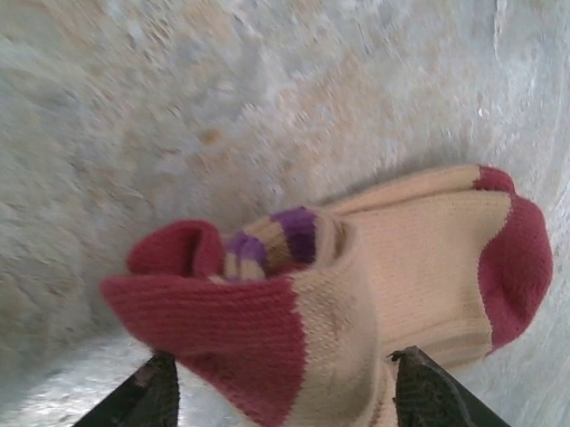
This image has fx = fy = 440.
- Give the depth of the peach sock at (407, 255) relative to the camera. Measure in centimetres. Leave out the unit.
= 15.9
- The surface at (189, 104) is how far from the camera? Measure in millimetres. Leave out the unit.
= 110
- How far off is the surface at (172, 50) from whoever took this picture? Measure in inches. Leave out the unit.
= 4.2
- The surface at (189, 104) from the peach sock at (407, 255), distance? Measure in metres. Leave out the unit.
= 0.094
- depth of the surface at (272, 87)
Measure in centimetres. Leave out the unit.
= 12.4
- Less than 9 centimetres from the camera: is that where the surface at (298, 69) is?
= no
